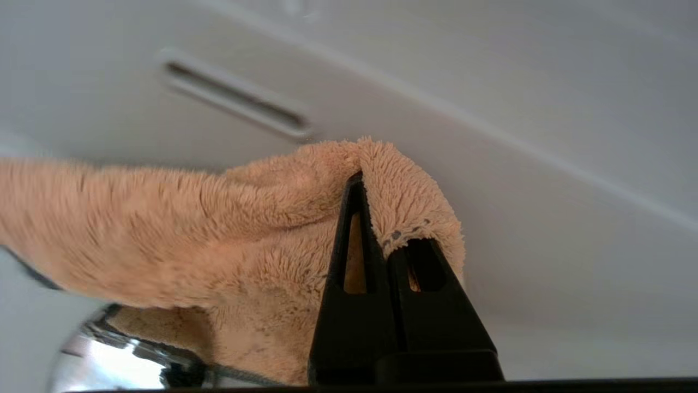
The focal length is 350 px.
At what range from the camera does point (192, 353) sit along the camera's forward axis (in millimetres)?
194

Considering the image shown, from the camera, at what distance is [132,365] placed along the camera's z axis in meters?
0.195
